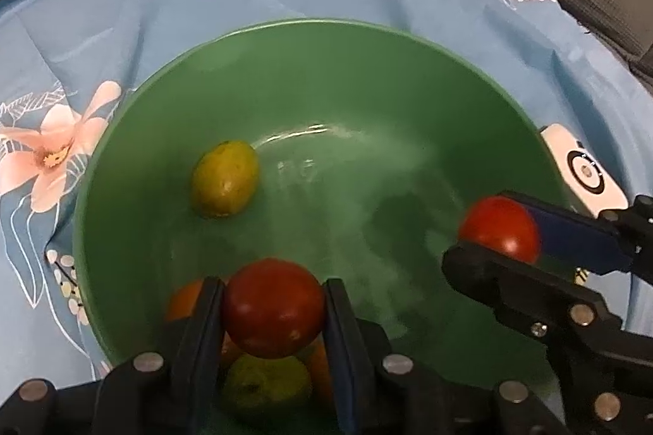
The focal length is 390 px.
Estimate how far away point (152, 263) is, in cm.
17.6
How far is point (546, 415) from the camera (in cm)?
5.4
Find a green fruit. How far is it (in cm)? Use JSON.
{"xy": [261, 391], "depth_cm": 12.6}
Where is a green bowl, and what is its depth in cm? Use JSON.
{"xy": [377, 134], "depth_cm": 22.9}
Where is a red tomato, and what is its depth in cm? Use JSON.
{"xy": [496, 222], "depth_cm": 10.8}
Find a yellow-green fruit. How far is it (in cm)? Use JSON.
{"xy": [225, 177], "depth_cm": 19.9}
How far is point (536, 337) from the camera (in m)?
0.083
